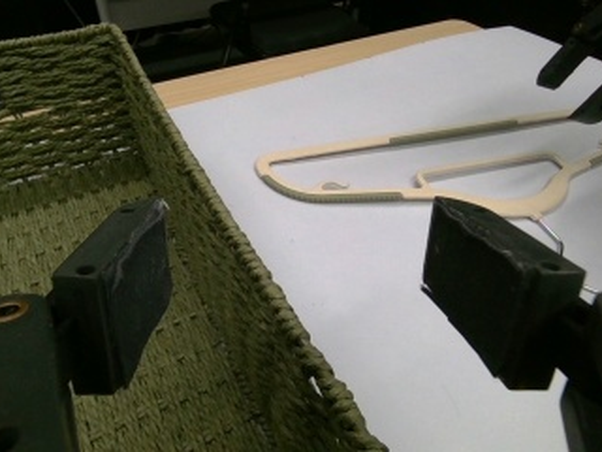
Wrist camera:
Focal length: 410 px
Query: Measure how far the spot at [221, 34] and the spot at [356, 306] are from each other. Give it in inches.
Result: About 46.3 inches apart.
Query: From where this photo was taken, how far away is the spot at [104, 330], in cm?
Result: It's 6.9 centimetres away.
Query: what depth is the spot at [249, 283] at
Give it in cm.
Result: It's 15.4 centimetres away.
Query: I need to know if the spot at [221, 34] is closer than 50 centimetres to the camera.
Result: no
